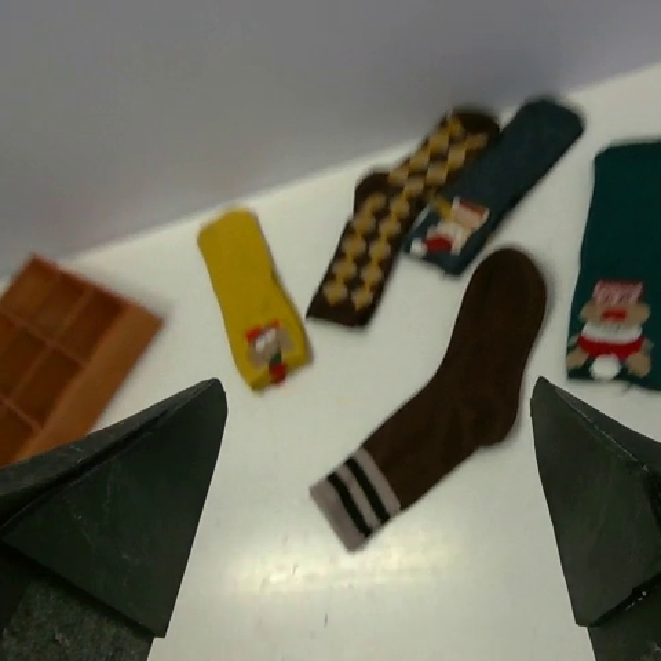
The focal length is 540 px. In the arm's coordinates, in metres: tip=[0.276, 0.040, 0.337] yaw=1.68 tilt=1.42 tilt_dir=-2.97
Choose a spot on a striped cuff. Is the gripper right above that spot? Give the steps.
Striped cuff: pixel (354, 496)
Going straight down, the gripper lands at: (542, 556)
Error right in the picture ≈ -0.155 m
Error up in the picture ≈ 0.054 m
Picture right, in the arm's axes = (cos(yaw), sin(yaw)) = (cos(1.68), sin(1.68)) = (-0.109, 0.994)
Picture up, in the arm's axes = (-sin(yaw), cos(yaw)) = (-0.994, -0.109)
Move = error right × picture right + error up × picture up = -0.155 × (-0.109, 0.994) + 0.054 × (-0.994, -0.109) = (-0.037, -0.160) m
New position = tip + move = (0.276, 0.040) + (-0.037, -0.160) = (0.239, -0.120) m
Distance to move = √((-0.037)² + (-0.160)²) = 0.164 m
Lined up (within 0.02 m)? 0.164 ≥ 0.02, so no
